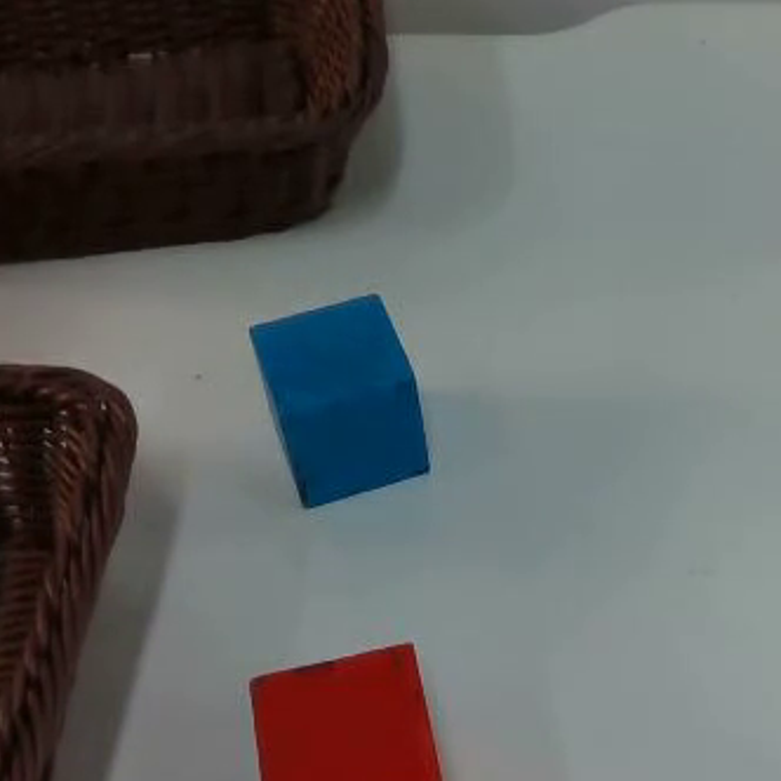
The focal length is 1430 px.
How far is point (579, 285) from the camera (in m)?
0.591
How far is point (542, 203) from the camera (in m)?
0.626
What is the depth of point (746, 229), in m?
0.611
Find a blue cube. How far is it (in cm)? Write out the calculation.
Position in the image: (342, 386)
Opposite edges: (318, 310), (371, 488)
Apparent size = √((371 − 318)² + (488 − 310)²) = 186 px
Actual size ≈ 6.5 cm
Distance = focal length × actual size ÷ apparent size = 1430 × 6.5 ÷ 186 = 50.0 cm
